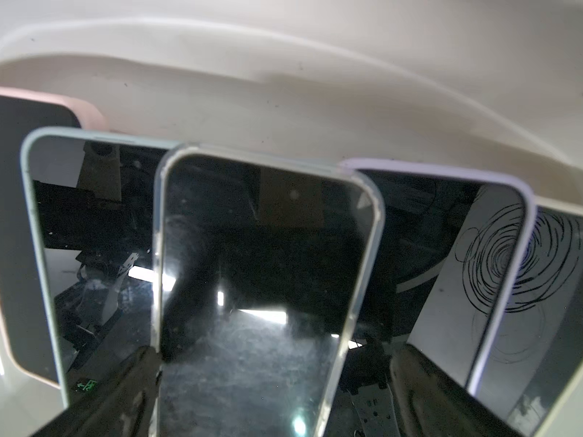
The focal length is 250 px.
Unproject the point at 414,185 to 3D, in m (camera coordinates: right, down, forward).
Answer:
(0.044, -0.011, 0.091)

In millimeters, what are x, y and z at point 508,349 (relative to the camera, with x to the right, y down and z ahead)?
(95, 54, 114)

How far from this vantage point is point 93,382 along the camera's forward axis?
113 mm

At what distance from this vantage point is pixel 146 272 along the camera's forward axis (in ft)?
0.318

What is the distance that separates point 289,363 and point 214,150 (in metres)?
0.080

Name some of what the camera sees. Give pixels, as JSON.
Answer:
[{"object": "clear-cased phone", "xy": [263, 264]}]

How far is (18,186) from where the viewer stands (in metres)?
0.104

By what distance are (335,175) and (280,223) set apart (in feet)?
0.077

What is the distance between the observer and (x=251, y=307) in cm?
9.1

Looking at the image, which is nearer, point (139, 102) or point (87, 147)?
point (87, 147)

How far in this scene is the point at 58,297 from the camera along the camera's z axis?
0.101 meters

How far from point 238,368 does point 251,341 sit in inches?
0.53

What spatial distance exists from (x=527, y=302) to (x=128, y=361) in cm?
15.7

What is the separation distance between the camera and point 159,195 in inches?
3.18

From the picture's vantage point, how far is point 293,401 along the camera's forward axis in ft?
0.338

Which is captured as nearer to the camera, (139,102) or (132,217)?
(132,217)

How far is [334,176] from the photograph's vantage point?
0.080m

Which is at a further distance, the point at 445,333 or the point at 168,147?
the point at 445,333
